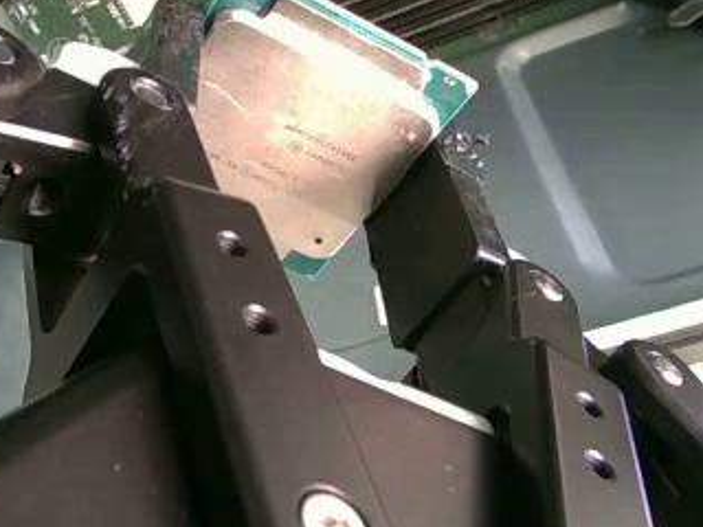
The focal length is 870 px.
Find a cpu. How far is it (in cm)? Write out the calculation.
Position in the image: (319, 124)
Edge pixels: (206, 20), (394, 184)
Size in pixels = √((394 − 206)² + (184 − 20)²) = 249 px
True size ≈ 4.2 cm
Distance from the camera = focal length × true size ÷ size in pixels = 870 × 4.2 ÷ 249 = 14.7 cm
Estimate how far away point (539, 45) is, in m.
0.315
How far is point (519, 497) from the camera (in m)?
0.085
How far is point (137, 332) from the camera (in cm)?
9.4
